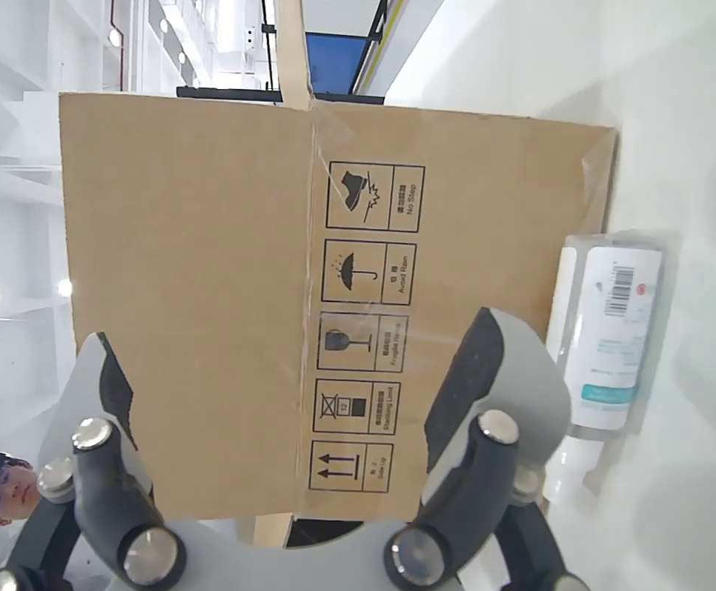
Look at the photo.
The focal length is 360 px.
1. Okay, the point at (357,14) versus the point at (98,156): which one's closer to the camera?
point at (98,156)
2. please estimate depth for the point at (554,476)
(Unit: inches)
7.7
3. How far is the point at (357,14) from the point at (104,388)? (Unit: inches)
149.3
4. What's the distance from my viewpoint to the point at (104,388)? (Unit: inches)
3.3
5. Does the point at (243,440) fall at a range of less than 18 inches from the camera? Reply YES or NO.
YES
